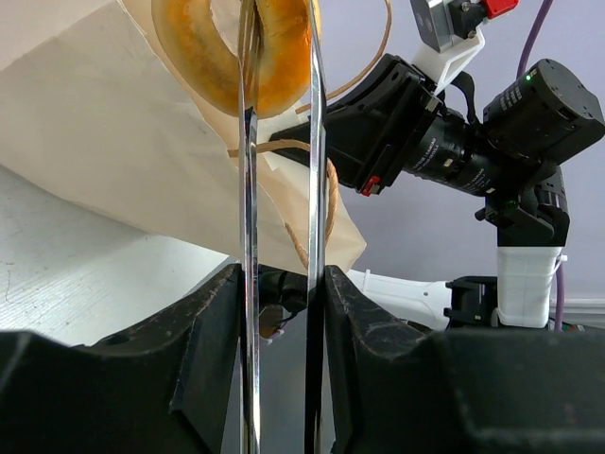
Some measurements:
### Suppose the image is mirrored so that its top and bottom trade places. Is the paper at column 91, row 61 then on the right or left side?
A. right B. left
B

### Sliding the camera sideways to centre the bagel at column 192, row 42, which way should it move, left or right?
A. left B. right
A

